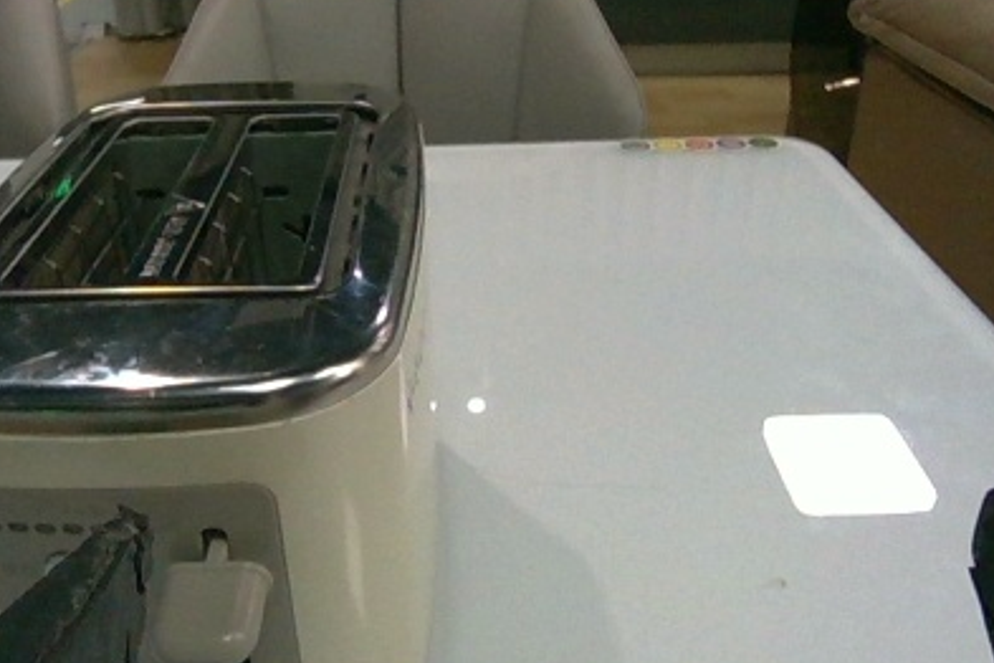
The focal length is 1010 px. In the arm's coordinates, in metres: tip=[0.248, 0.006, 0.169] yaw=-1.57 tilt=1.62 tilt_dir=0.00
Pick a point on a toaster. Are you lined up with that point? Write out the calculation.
Toaster: pixel (170, 441)
Where the gripper would land if it went straight down: below the picture
Error right in the picture ≈ -0.078 m
Error up in the picture ≈ 0.128 m
Picture right, in the arm's axes = (cos(yaw), sin(yaw)) = (cos(-1.57), sin(-1.57)) = (0.001, -1.000)
Picture up, in the arm's axes = (-sin(yaw), cos(yaw)) = (1.000, 0.001)
Move = error right · picture right + error up · picture up = -0.078 · (0.001, -1.000) + 0.128 · (1.000, 0.001) = (0.128, 0.078) m
Target = tip + move = (0.248, 0.006) + (0.128, 0.078) = (0.376, 0.084) m
Distance to move = √(0.128² + 0.078²) = 0.150 m
Lined up (within 0.02 m)? 0.150 ≥ 0.02, so no
